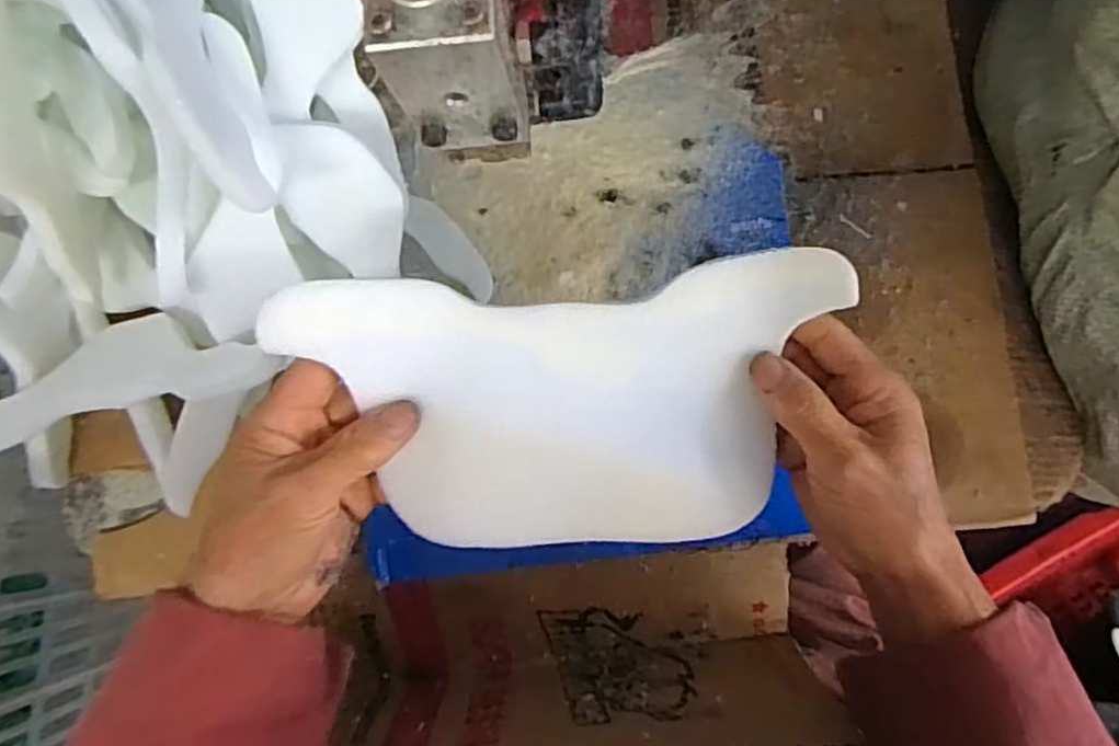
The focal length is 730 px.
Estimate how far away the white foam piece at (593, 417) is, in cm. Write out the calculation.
Edges: (254, 335), (861, 293)
Physical span ≈ 28.4 cm
Span in pixels = sqrt((861 - 254)^2 + (335 - 293)^2) = 608 px
Distance from the camera = focal length * physical span / span in pixels = 730 * 28.4 / 608 = 34.1 cm
